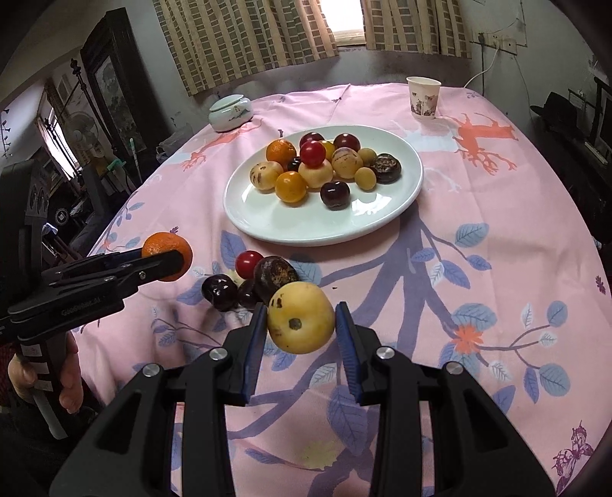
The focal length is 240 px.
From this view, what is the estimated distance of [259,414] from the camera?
0.478 feet

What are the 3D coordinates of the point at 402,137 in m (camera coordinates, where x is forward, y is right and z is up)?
(0.340, 0.169, 0.190)

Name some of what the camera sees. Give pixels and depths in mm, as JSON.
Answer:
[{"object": "yellow spotted fruit", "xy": [300, 323], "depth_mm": 104}, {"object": "dark brown fruit", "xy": [275, 275], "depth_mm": 191}, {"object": "red tomato", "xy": [248, 263], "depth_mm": 219}, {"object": "plate", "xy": [306, 225], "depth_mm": 258}]

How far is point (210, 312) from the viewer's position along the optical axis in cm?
22.1

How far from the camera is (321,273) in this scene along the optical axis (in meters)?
0.222

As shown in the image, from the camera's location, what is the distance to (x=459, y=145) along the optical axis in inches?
11.37

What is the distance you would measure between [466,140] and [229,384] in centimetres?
43.5

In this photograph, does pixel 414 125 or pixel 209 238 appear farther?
pixel 414 125

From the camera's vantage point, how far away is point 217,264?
25.6 centimetres

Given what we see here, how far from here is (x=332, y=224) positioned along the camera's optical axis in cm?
24.9

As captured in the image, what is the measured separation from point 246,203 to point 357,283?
0.184m

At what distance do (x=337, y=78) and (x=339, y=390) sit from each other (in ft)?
4.138

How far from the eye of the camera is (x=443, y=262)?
192mm

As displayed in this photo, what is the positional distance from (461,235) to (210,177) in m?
0.416

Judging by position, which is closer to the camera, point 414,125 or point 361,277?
point 361,277

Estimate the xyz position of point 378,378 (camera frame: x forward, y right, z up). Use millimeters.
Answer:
(66, 25, -42)

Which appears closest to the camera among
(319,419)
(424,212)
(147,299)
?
(319,419)

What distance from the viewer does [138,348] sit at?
0.205 metres
